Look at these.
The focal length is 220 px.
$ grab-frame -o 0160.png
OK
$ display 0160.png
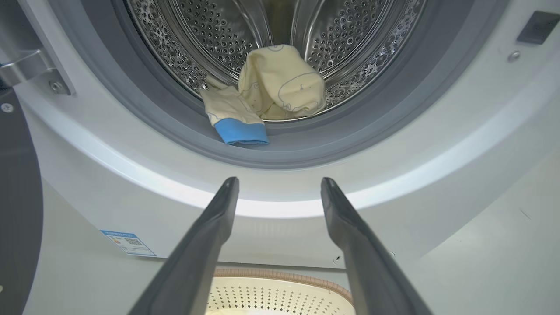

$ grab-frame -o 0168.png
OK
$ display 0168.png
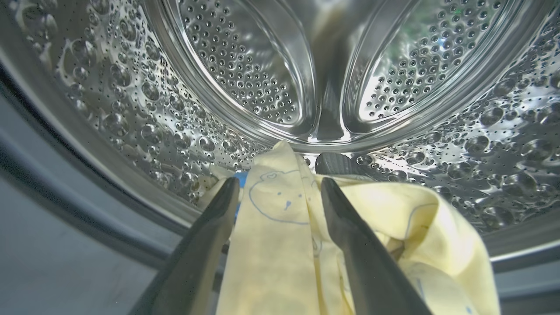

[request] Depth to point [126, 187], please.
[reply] The camera's distance to point [126, 187] comes out to 4.5 inches.
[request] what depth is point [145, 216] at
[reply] Point [145, 216] appears at a camera distance of 4.7 inches.
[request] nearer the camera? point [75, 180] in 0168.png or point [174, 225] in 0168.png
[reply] In the depth comparison of point [75, 180] in 0168.png and point [174, 225] in 0168.png, the closer one is point [75, 180] in 0168.png.
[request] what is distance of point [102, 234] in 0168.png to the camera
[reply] From where the picture was taken, point [102, 234] in 0168.png is about 3.8 inches away.
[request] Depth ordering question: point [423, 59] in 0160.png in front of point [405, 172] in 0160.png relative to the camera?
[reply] Yes.
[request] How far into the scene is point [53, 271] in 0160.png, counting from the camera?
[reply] By my estimate, point [53, 271] in 0160.png is 15.5 inches from the camera.
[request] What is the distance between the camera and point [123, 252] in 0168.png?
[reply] The camera is separated from point [123, 252] in 0168.png by 4.1 inches.
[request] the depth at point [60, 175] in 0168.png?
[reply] The camera sees point [60, 175] in 0168.png at a depth of 3.3 inches.
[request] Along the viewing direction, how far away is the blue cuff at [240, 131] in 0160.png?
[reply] The blue cuff at [240, 131] in 0160.png lies at roughly 9.5 inches from the camera.
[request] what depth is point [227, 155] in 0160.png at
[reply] The distance between the lens and point [227, 155] in 0160.png is 9.4 inches.
